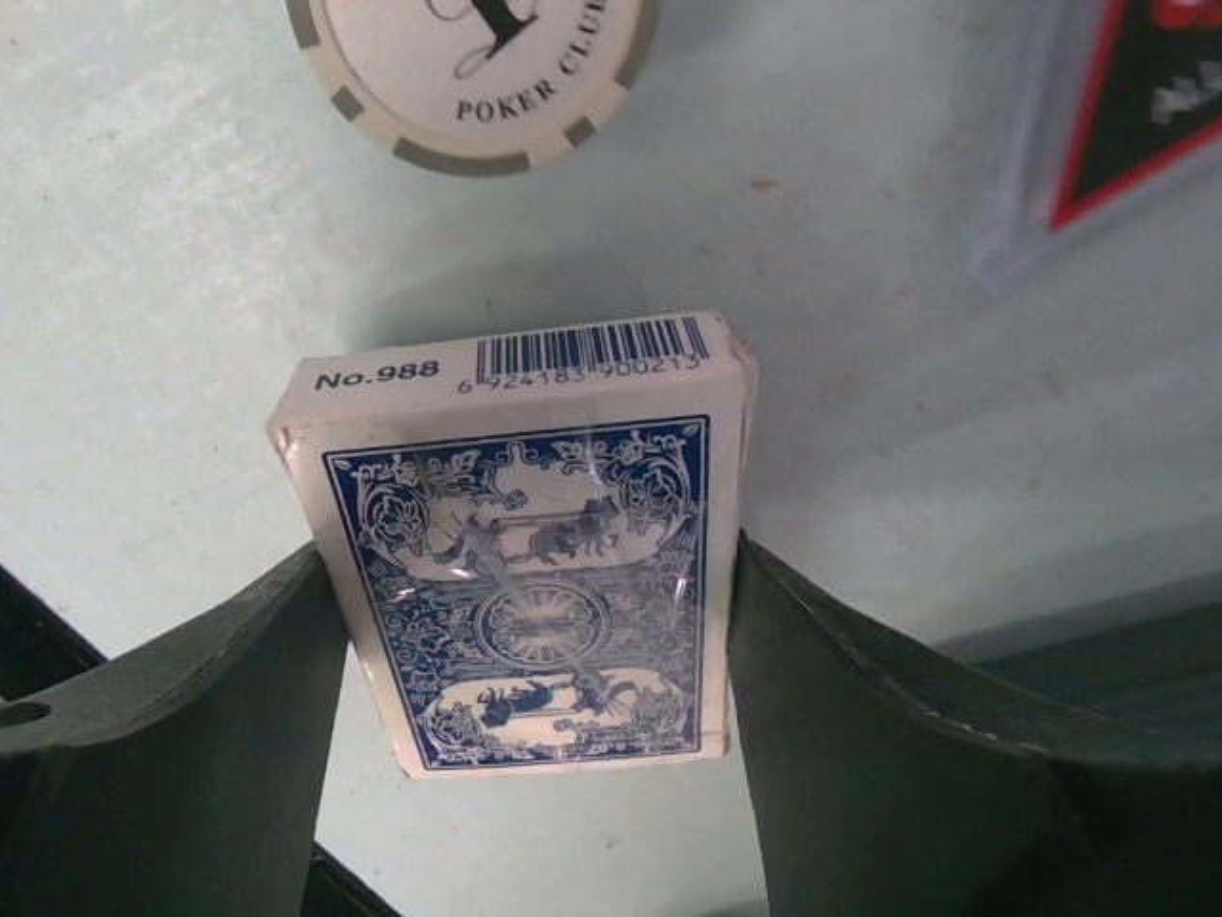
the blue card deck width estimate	6 centimeters
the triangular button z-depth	11 centimeters
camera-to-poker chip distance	9 centimeters
